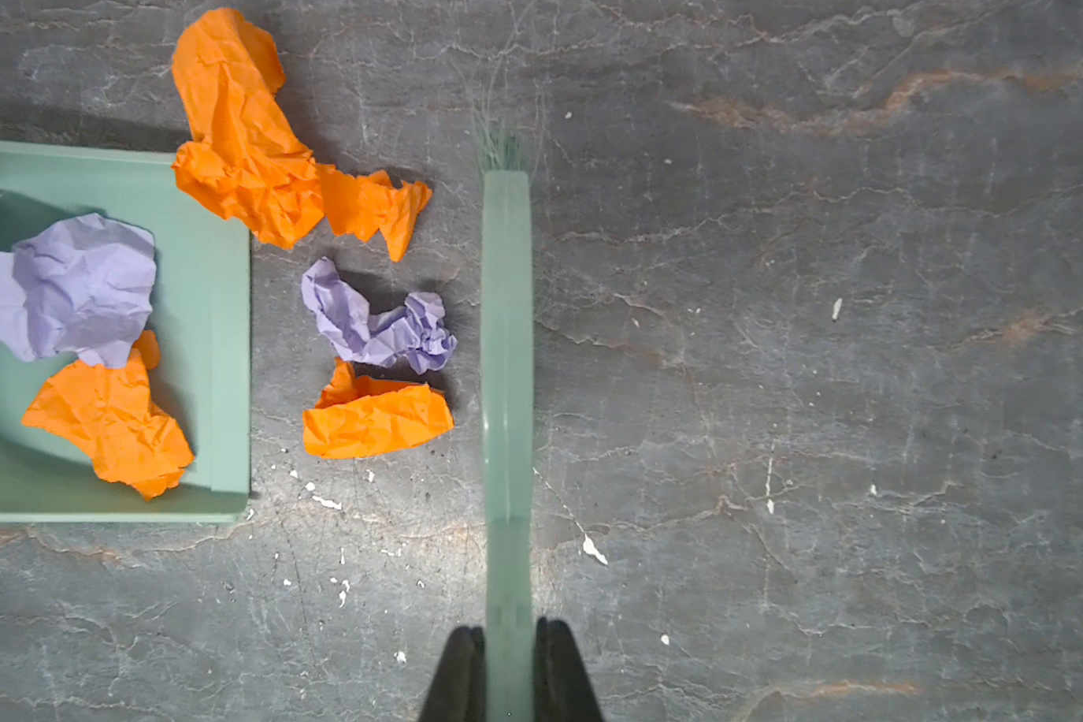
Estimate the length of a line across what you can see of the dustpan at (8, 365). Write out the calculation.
True span ≈ 14.3 cm
Edge pixels: (8, 143), (8, 521)
Span in the image = 521 - 143 = 378 px
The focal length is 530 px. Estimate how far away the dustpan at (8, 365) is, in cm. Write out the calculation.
Depth = focal length × true span / span in the image = 530 × 14.3 / 378 = 20.1 cm
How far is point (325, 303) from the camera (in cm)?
22.1
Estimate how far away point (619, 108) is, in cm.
22.5
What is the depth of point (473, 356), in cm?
23.7
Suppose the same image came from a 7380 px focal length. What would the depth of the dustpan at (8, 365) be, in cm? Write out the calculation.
Depth = focal length × true span / span in the image = 7380 × 14.3 / 378 = 279.2 cm
